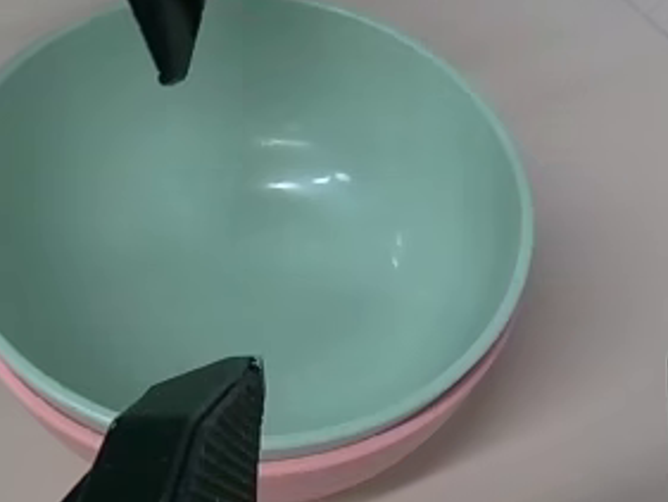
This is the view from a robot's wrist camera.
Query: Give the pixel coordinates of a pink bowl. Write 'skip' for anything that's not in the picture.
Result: (329, 462)
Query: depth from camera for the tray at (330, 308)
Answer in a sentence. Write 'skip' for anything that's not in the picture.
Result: skip
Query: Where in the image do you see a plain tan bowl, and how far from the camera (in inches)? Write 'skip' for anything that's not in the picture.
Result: skip
